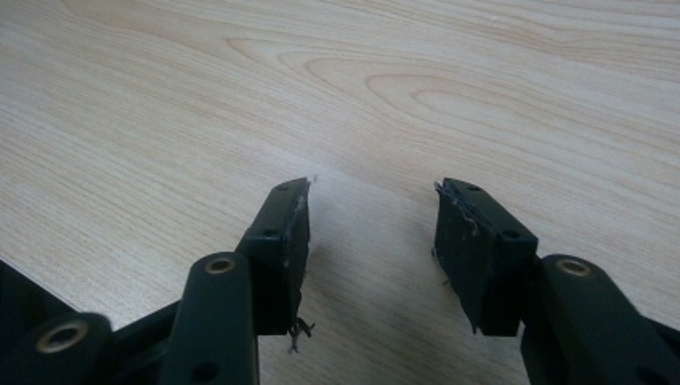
Operator: Estimate the distance between the camera and the point at <465, 281>.
Robot: ~7.9 cm
Operator: Estimate the distance between the camera and the point at <422, 24>.
Robot: ~16.6 cm
Operator: Estimate the distance between the camera and the point at <311, 236>.
Robot: ~11.9 cm
